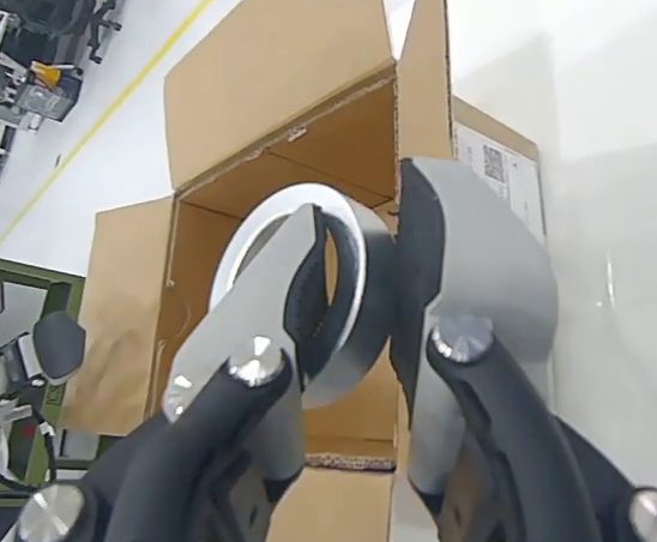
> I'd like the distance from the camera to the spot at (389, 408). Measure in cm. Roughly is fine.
~50 cm.
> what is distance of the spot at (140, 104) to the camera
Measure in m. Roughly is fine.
~3.35 m.
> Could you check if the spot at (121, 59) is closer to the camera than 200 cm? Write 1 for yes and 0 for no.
0
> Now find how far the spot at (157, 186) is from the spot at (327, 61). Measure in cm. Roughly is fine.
~257 cm.
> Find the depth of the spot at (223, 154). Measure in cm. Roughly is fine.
~49 cm.
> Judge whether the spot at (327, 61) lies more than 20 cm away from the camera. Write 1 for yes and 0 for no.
1
